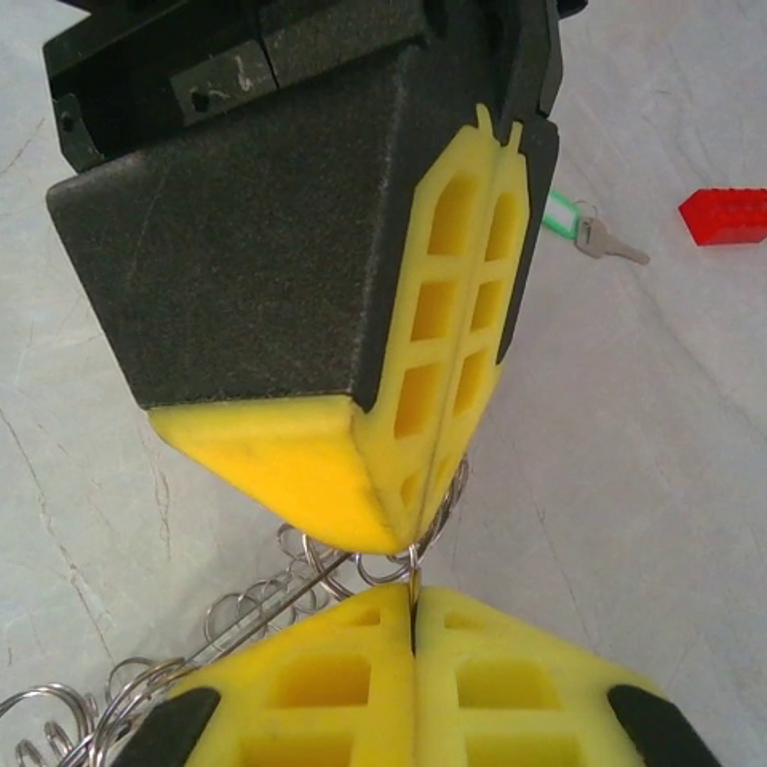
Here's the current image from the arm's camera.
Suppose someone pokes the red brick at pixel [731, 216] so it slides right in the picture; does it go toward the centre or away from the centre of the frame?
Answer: away from the centre
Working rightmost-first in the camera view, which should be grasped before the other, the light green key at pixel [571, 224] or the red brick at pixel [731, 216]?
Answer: the red brick
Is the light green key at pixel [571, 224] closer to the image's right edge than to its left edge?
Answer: yes
